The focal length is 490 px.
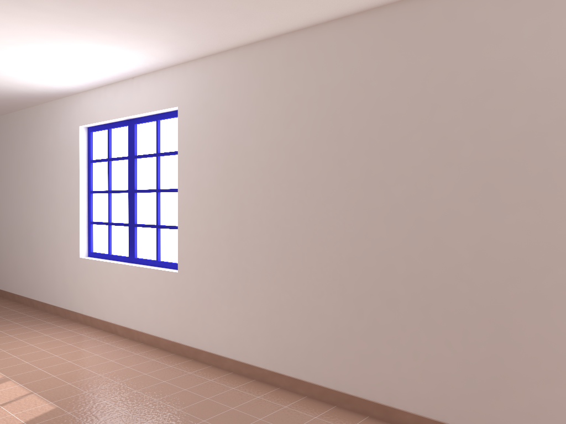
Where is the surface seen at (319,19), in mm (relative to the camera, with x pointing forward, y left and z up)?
(3153, -236, 1239)

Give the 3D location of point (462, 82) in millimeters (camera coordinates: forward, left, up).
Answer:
(2637, -965, 697)

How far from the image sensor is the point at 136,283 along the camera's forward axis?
4.65 metres

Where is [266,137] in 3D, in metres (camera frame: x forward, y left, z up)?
(3.56, 0.12, 0.54)

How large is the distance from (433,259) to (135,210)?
10.2 ft

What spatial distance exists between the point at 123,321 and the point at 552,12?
14.0ft

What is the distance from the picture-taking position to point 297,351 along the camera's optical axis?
3.39m

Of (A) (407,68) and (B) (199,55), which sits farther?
(B) (199,55)

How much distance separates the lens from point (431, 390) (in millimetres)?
2768

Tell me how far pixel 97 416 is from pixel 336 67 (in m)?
2.65

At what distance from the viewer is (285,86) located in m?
3.44

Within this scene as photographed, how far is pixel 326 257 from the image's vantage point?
3223mm

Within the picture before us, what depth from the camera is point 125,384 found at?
354cm

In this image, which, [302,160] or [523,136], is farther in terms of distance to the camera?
[302,160]

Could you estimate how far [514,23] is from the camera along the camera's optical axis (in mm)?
2464

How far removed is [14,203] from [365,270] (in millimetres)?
5342

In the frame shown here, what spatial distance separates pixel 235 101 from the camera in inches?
148

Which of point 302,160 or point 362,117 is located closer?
point 362,117

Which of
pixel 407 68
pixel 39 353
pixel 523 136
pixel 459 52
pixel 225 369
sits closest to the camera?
pixel 523 136

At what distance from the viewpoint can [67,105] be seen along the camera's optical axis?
18.0ft

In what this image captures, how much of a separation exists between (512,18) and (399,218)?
3.90 ft

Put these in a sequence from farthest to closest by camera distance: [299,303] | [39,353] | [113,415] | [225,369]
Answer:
[39,353], [225,369], [299,303], [113,415]

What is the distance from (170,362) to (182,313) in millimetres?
416
